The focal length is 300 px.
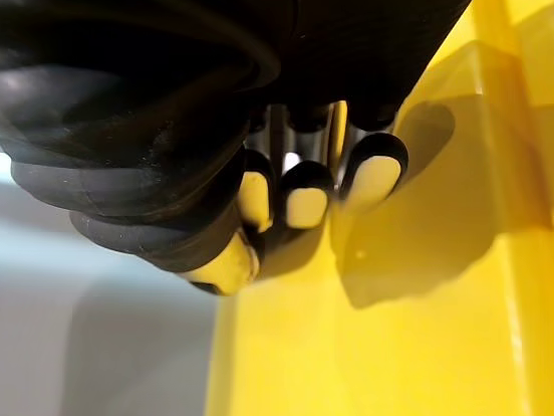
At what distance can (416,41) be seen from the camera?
80 millimetres

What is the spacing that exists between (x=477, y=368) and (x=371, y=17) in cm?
10.8

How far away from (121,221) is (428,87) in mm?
119

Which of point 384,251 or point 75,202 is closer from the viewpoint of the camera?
point 75,202

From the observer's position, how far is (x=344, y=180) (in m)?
0.121

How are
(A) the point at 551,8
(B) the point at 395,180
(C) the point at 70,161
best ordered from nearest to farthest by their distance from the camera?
1. (C) the point at 70,161
2. (A) the point at 551,8
3. (B) the point at 395,180

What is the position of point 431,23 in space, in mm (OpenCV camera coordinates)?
(36, -43, 76)

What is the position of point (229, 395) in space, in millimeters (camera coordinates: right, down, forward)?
(-31, 121, 187)

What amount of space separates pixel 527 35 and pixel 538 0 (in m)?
0.012

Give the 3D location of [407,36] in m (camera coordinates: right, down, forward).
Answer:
(0.031, -0.040, 0.077)

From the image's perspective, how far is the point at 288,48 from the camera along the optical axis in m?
0.073

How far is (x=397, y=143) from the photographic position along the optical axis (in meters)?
0.109

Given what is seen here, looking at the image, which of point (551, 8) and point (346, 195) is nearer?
point (551, 8)

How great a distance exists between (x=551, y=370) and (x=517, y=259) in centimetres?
3.2

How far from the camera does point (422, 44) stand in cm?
8.2

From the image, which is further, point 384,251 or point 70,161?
point 384,251

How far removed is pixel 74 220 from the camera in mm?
69

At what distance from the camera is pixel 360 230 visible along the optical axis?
125 mm

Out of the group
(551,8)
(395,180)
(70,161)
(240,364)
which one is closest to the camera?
(70,161)

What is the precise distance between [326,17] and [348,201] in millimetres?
66

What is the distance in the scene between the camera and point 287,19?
63mm

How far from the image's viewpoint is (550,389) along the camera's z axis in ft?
0.275
